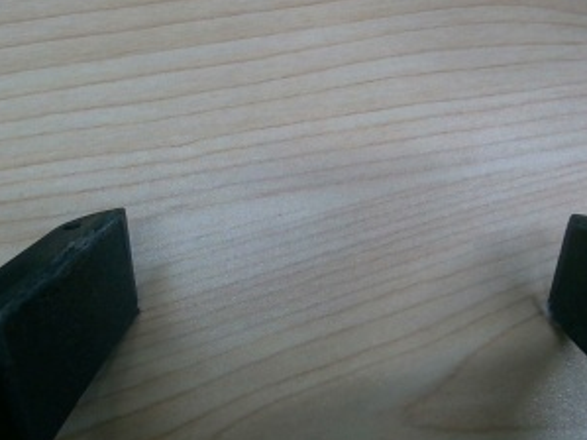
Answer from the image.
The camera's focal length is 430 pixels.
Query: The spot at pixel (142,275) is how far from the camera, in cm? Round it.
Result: Roughly 10 centimeters.
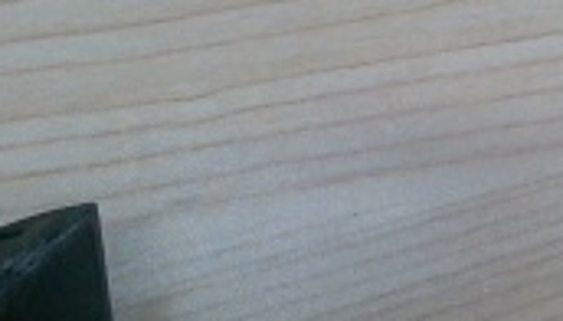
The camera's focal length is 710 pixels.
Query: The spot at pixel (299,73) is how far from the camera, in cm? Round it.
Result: Roughly 12 centimeters.
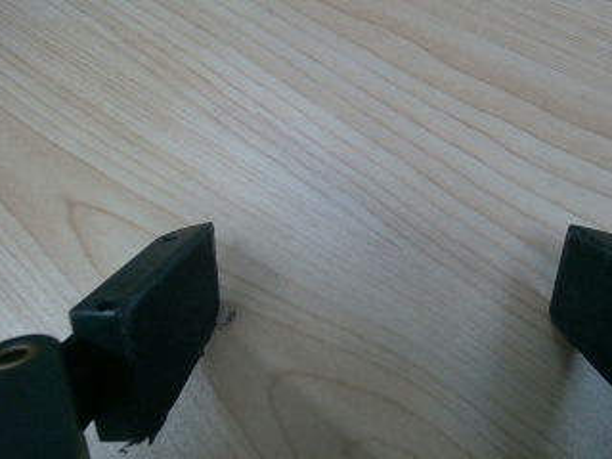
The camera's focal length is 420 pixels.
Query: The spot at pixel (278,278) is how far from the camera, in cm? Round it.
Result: Roughly 11 centimeters.
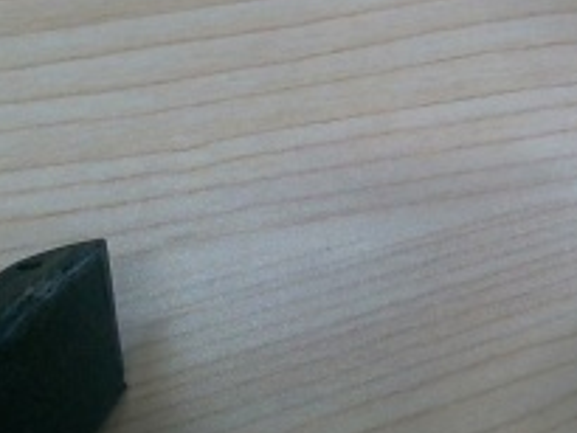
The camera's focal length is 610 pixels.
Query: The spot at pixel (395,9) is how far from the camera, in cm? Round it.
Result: Roughly 13 centimeters.
